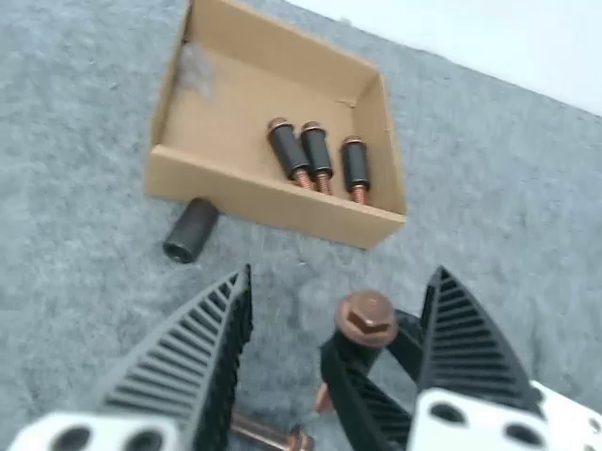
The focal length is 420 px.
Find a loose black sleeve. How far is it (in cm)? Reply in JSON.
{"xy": [190, 228], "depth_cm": 22.8}
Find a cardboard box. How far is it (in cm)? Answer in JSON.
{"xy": [264, 199], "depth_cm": 24.5}
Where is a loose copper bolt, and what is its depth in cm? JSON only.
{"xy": [274, 436], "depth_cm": 19.5}
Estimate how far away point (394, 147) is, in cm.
30.1
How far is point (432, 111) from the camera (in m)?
0.425
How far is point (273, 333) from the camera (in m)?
0.228
